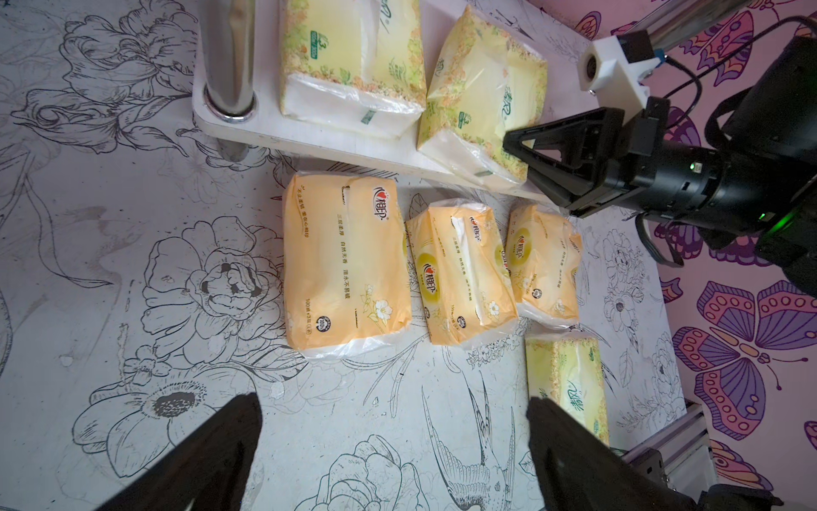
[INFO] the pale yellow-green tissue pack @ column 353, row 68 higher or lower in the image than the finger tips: higher
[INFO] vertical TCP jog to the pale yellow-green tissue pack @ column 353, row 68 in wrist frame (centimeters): up 10.2
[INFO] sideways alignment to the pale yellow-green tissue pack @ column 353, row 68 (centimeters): left 2.6
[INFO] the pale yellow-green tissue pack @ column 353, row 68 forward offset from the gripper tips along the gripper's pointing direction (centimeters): 14.4
